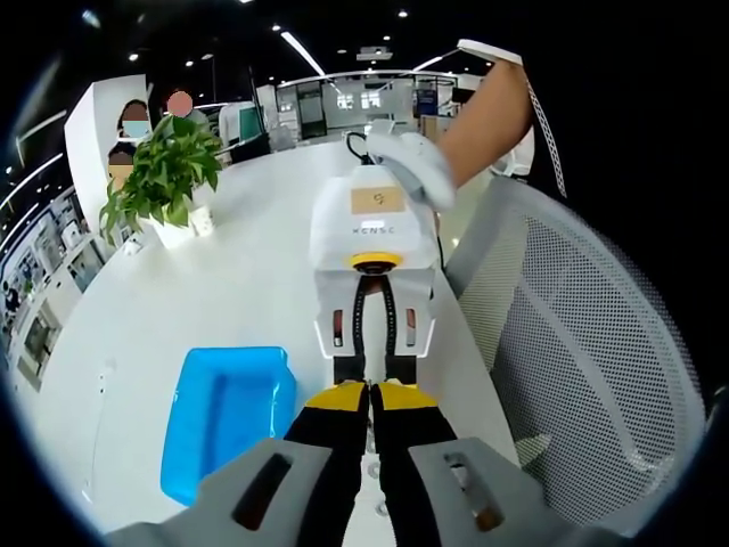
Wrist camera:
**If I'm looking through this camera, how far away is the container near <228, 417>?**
18.7 centimeters

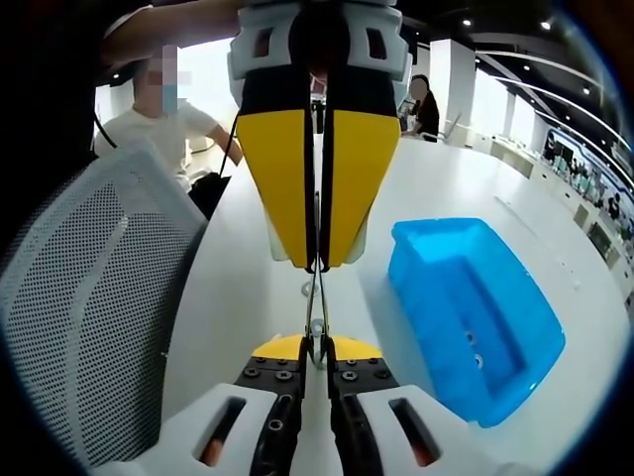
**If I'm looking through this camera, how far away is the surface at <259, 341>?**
14.0 centimeters

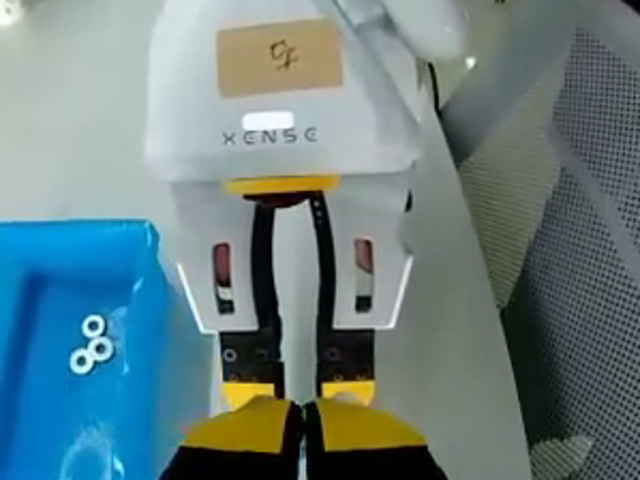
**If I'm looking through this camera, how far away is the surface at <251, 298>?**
16.3 centimeters

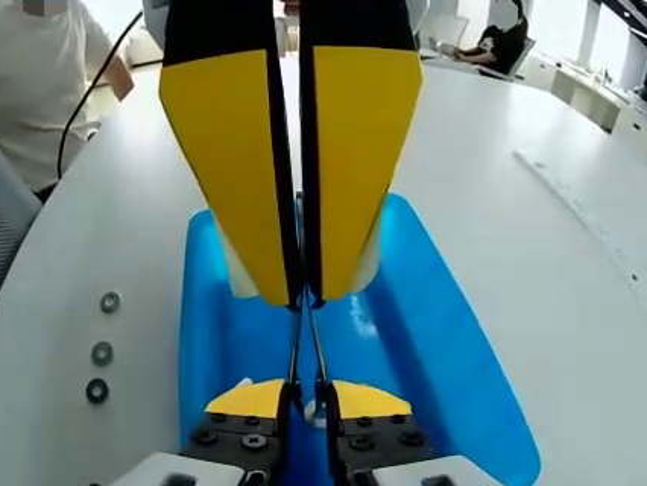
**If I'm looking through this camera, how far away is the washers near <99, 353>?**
14.7 centimeters

